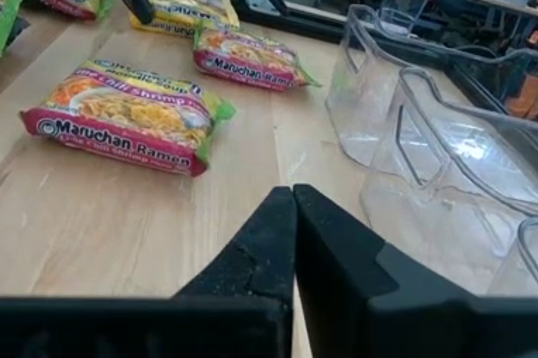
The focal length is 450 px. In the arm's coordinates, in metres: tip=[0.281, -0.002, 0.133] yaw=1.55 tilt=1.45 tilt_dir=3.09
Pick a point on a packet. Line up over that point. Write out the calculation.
Packet: at (137, 116)
Spot straight below the gripper: below the picture
Error right in the picture ≈ -0.066 m
Error up in the picture ≈ 0.203 m
Picture right, in the arm's axes = (cos(yaw), sin(yaw)) = (cos(1.55), sin(1.55)) = (0.021, 1.000)
Picture up, in the arm's axes = (-sin(yaw), cos(yaw)) = (-1.000, 0.021)
Move = error right × picture right + error up × picture up = -0.066 × (0.021, 1.000) + 0.203 × (-1.000, 0.021) = (-0.204, -0.062) m
Goal = tip + move = (0.281, -0.002) + (-0.204, -0.062) = (0.077, -0.064) m
Distance to move = √((-0.204)² + (-0.062)²) = 0.213 m
Lined up already (within 0.02 m)? 0.213 ≥ 0.02, so no
